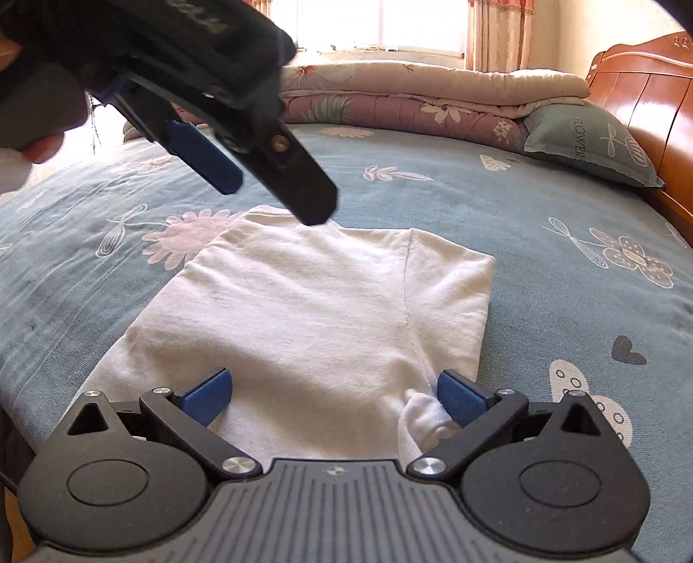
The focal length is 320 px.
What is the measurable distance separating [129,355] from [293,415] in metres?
0.105

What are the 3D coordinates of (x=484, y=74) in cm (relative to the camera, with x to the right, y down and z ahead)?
(43.9, -65.5, 70.5)

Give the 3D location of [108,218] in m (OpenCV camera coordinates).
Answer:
(-0.337, -0.117, 0.383)

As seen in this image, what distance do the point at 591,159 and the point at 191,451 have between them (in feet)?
3.056

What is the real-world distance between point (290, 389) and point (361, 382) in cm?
3.3

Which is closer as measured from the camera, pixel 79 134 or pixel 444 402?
pixel 444 402

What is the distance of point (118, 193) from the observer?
474 millimetres

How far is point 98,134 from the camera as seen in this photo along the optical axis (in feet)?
4.532

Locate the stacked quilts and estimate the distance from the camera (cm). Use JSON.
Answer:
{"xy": [412, 100], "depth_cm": 81.2}

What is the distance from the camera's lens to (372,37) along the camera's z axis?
192.5 centimetres

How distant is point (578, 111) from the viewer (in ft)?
1.915

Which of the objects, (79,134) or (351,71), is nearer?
(351,71)

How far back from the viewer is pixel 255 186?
0.466m

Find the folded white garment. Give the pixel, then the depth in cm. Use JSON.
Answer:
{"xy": [329, 312], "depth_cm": 18.5}

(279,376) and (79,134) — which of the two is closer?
(279,376)

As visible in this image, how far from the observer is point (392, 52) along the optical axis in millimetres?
1911

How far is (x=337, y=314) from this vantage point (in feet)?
0.602

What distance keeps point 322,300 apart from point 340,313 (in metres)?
0.017

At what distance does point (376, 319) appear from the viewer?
175 mm
